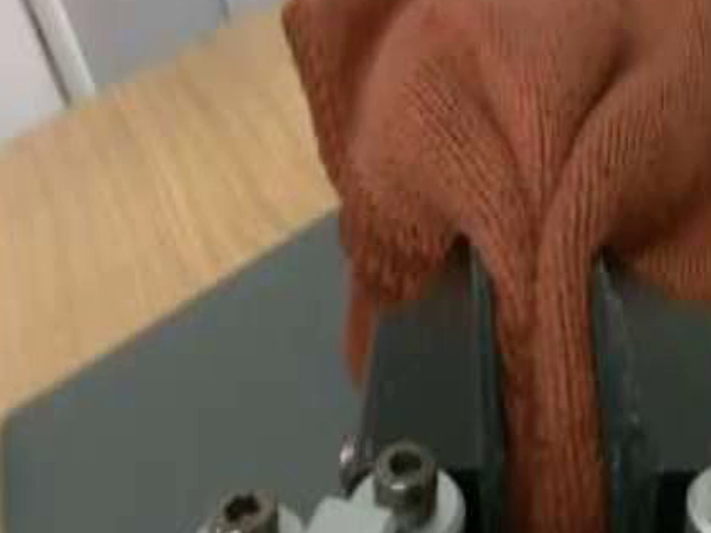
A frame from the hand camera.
<question>Depth reading at the cloth at (564,93)?
(1) 10 inches
(2) 5 inches</question>
<answer>(2)</answer>
<question>Is it more than 45 inches from the camera to the point at (305,185)?
(1) No
(2) Yes</question>
<answer>(1)</answer>
<question>Is the camera more than 2 inches away from the point at (679,406)?
(1) No
(2) Yes</question>
<answer>(2)</answer>
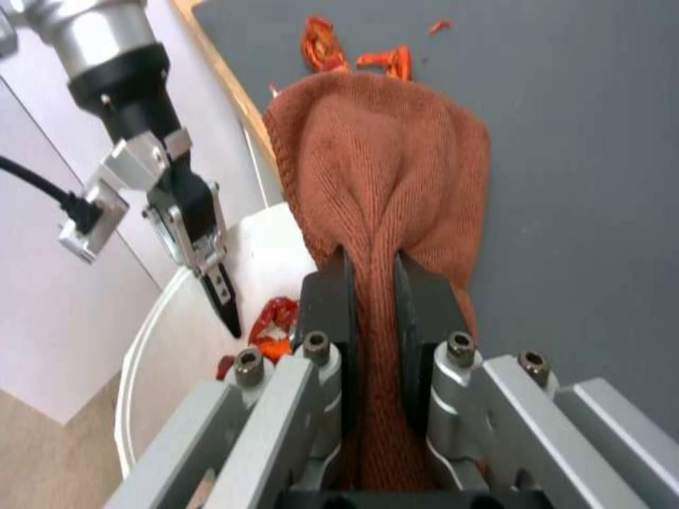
<question>Depth reading at the rust-brown towel at (381,162)?
(1) 3 inches
(2) 1 inch
(3) 5 inches
(4) 2 inches</question>
<answer>(3)</answer>
<question>Is it more than 22 inches from the camera to the point at (97,406)?
(1) No
(2) Yes</question>
<answer>(2)</answer>
<question>Is the camera more than 60 inches away from the point at (235,151)?
(1) No
(2) Yes</question>
<answer>(1)</answer>
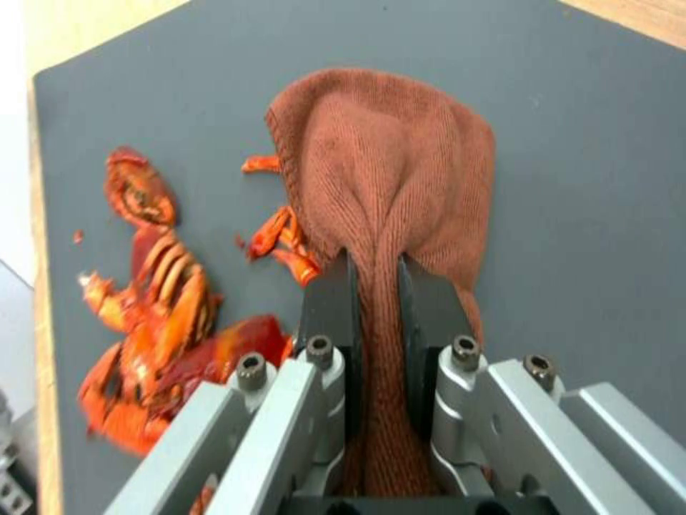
<question>Depth reading at the bunched rust-brown towel at (386,158)?
(1) 11 inches
(2) 8 inches
(3) 6 inches</question>
<answer>(3)</answer>
<question>Is it more than 29 inches from the camera to the point at (180,23)?
(1) Yes
(2) No</question>
<answer>(2)</answer>
<question>Is the camera more than 4.8 inches away from the point at (459,448)?
(1) Yes
(2) No</question>
<answer>(2)</answer>
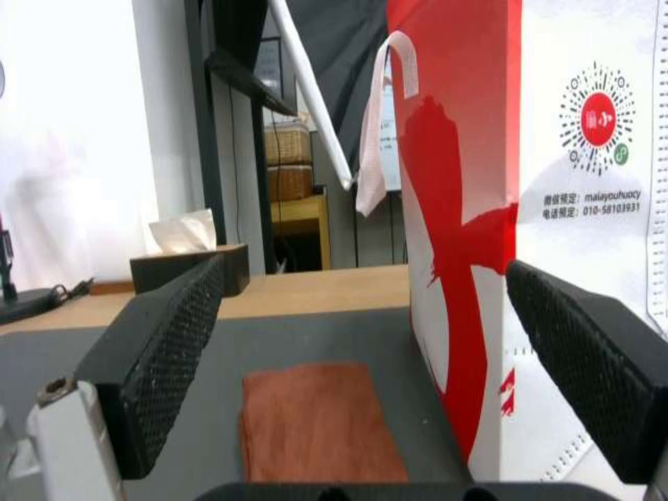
<question>Depth reading at the towel at (316,421)?
(1) 18 inches
(2) 11 inches
(3) 48 inches
(4) 29 inches</question>
<answer>(2)</answer>
<question>Is it more than 60 inches from the camera to the point at (298,211)?
(1) No
(2) Yes</question>
<answer>(2)</answer>
<question>Is the camera more than 1 inch away from the point at (136,378)?
(1) Yes
(2) No</question>
<answer>(1)</answer>
